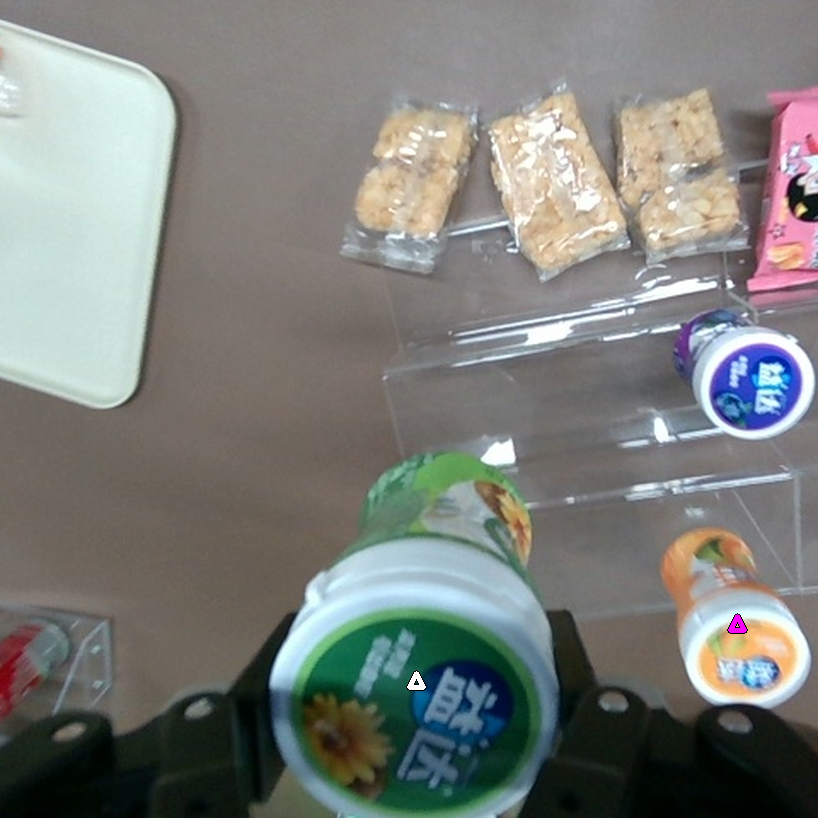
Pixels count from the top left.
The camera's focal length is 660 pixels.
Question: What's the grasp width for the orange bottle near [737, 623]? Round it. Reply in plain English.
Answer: 2 in

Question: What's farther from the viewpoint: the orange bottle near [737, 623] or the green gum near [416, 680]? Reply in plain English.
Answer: The orange bottle is the more distant one.

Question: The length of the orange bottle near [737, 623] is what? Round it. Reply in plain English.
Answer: About 4 in, I think.

